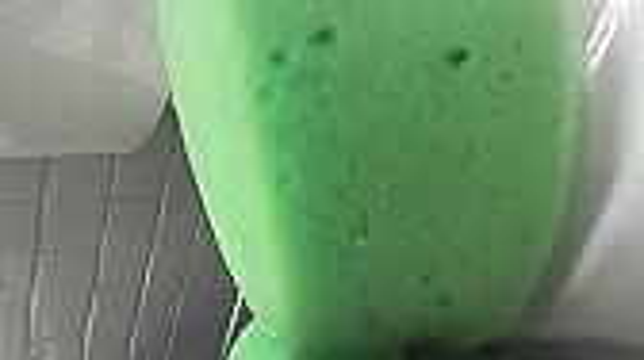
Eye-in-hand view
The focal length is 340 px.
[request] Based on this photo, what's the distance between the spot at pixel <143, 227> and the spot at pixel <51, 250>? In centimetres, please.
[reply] 12.6cm
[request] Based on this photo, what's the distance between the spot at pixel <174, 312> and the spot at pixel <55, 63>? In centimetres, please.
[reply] 57.1cm
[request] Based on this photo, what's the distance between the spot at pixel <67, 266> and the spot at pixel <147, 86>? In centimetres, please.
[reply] 36.6cm
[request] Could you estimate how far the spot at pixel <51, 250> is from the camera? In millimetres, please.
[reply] 477mm
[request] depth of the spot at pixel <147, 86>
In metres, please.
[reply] 0.300m
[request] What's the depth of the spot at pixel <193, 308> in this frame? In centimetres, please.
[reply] 72.2cm
